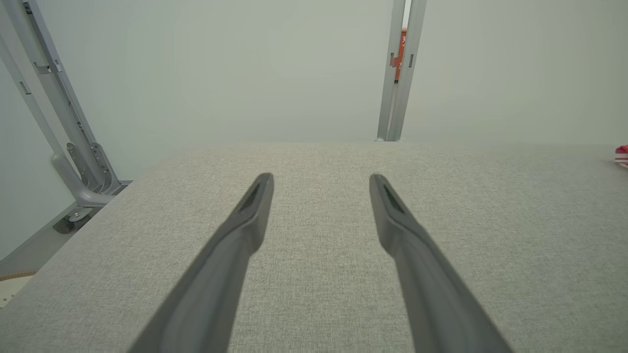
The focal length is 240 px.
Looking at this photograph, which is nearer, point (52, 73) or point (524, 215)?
point (524, 215)

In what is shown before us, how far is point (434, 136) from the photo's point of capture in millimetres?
790

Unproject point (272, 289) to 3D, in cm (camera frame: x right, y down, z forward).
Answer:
(-3.8, 11.0, 21.6)

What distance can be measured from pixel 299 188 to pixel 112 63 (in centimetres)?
76.6

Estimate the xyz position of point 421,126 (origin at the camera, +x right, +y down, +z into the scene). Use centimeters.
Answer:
(34.8, -13.7, 77.5)

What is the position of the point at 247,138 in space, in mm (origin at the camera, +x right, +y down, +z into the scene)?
(-226, -100, 803)

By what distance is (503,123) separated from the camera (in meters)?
0.759

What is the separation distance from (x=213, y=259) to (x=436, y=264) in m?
0.061

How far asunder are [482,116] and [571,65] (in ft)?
0.908

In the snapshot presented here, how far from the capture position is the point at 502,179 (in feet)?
1.146

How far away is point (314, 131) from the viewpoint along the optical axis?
2.624ft

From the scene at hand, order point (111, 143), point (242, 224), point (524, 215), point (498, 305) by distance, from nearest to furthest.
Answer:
point (242, 224) → point (498, 305) → point (524, 215) → point (111, 143)

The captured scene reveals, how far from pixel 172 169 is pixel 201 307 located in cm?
42.0

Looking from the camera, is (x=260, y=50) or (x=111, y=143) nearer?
(x=260, y=50)

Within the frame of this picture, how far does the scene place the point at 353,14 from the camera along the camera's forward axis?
62.9 centimetres

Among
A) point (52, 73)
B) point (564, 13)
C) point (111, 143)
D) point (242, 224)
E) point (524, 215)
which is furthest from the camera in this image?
point (111, 143)

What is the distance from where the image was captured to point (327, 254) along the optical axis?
24.5cm

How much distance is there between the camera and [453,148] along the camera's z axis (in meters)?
0.450

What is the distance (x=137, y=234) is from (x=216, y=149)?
8.75 inches

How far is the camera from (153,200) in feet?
1.099

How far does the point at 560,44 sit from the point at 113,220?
3.604 ft

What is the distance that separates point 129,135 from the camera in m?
0.813

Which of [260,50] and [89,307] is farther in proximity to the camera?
[260,50]
